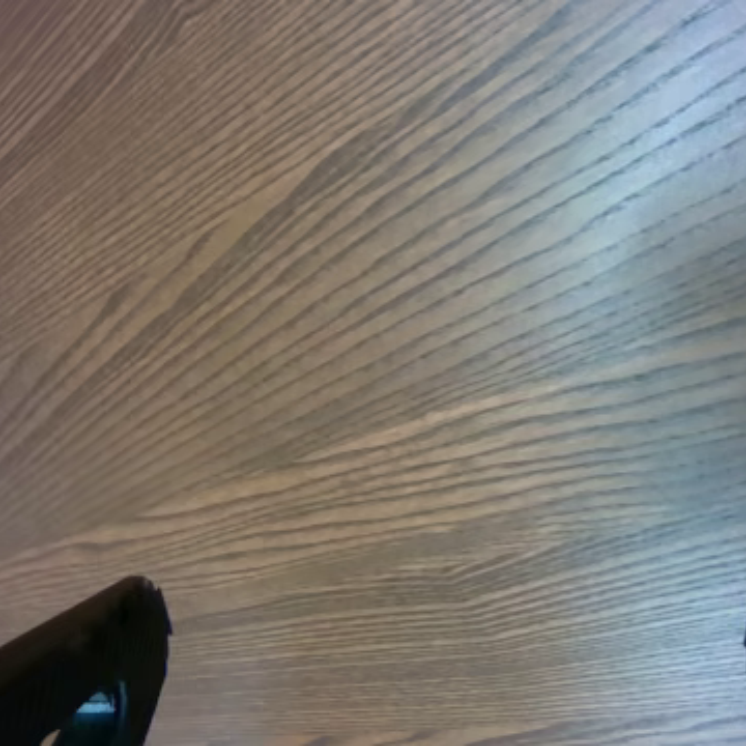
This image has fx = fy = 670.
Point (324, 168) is 0 millimeters above the table.
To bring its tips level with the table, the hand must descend 178 millimeters.
